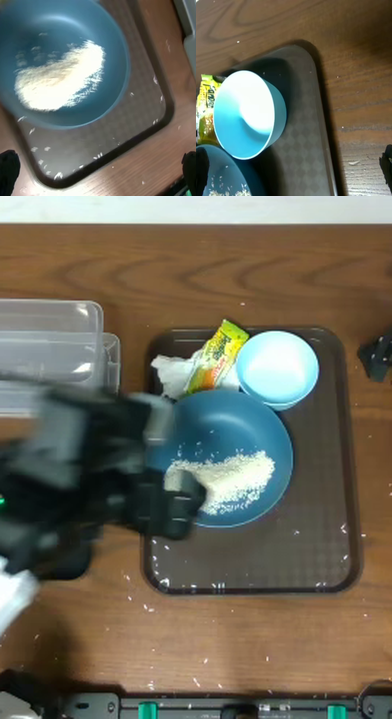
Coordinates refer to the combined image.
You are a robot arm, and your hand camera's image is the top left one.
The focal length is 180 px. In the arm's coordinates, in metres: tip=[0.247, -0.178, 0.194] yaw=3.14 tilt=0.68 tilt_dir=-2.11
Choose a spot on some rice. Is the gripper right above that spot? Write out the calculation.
Rice: at (59, 76)
Spot straight below the gripper: (50, 132)
Offset right in the picture ≈ 0.009 m
Offset up in the picture ≈ 0.091 m
Picture right, in the arm's axes = (cos(yaw), sin(yaw)) = (cos(3.14), sin(3.14)) = (-1.000, 0.002)
Picture up, in the arm's axes = (-sin(yaw), cos(yaw)) = (-0.002, -1.000)
Move = offset right × picture right + offset up × picture up = 0.009 × (-1.000, 0.002) + 0.091 × (-0.002, -1.000) = (-0.009, -0.091) m
New position = tip + move = (0.247, -0.178) + (-0.009, -0.091) = (0.238, -0.269) m
Distance to move = √((-0.009)² + (-0.091)²) = 0.091 m
Lined up (within 0.02 m)? 0.091 ≥ 0.02, so no
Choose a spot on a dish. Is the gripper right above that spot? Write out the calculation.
Dish: at (105, 49)
Spot straight below the gripper: (50, 132)
Offset right in the picture ≈ 0.084 m
Offset up in the picture ≈ 0.144 m
Picture right, in the arm's axes = (cos(yaw), sin(yaw)) = (cos(3.14), sin(3.14)) = (-1.000, 0.002)
Picture up, in the arm's axes = (-sin(yaw), cos(yaw)) = (-0.002, -1.000)
Move = offset right × picture right + offset up × picture up = 0.084 × (-1.000, 0.002) + 0.144 × (-0.002, -1.000) = (-0.084, -0.144) m
New position = tip + move = (0.247, -0.178) + (-0.084, -0.144) = (0.163, -0.322) m
Distance to move = √((-0.084)² + (-0.144)²) = 0.167 m
Lined up (within 0.02 m)? 0.167 ≥ 0.02, so no
